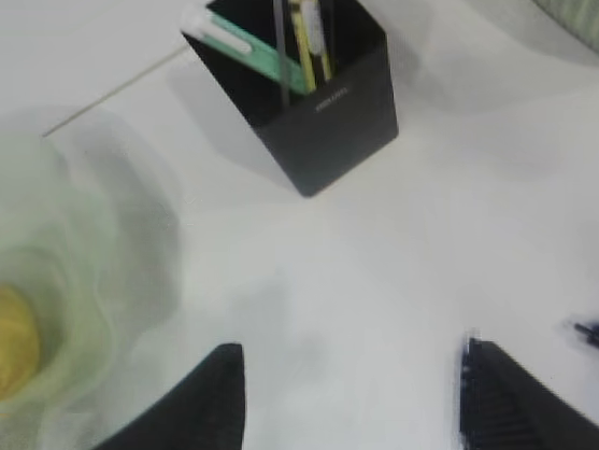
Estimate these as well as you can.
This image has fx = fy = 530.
Along the approach direction, how far is the green-handled knife at column 259, row 52 past the fingertips? Report lengths in millimetres. Use a full sentence.
Projected onto the approach axis, the distance from the fingertips to the green-handled knife at column 259, row 52 comes to 191 millimeters.

How would the gripper need to translate, in its own coordinates, for its tips to touch the holder at column 324, row 108? Report lengths in millimetres. Use a full sentence.
To land the fingertips on the holder at column 324, row 108, translate the gripper 13 millimeters to the left, 41 millimeters up and 156 millimeters forward.

Measure the gap from the fingertips to the yellow ruler at column 309, row 44. Report lengths in millimetres. Use a full sentence.
Distance from the claw tips to the yellow ruler at column 309, row 44 is estimated at 208 millimeters.

